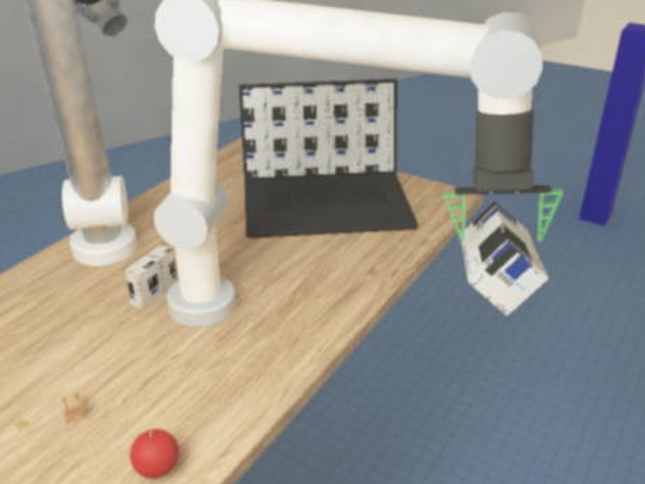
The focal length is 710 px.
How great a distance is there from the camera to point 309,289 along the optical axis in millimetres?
1257

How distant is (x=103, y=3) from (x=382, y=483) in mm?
1404

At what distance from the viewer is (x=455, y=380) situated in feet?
7.38

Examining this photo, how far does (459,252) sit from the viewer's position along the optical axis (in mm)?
2888

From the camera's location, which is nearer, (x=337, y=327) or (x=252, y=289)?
(x=337, y=327)

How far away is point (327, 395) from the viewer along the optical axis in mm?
2185

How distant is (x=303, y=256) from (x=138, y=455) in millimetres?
567

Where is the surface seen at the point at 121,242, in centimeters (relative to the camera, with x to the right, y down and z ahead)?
(-37.9, 0.2, 132.3)

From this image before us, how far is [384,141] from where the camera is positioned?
1.60 metres

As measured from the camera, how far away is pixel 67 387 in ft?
3.42

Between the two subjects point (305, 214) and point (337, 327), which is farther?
point (305, 214)

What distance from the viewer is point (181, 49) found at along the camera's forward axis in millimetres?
922

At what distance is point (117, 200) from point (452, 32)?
0.68 metres

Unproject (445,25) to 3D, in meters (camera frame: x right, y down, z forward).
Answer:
(0.156, -0.274, 0.903)

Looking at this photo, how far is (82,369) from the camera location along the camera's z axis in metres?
1.08

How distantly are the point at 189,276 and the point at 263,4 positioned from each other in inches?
17.61

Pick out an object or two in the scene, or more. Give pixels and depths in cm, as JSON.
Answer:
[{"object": "mug", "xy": [107, 15], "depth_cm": 162.1}, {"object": "box", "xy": [150, 277], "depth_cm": 119.8}, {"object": "laptop", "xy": [321, 159], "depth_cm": 159.5}]
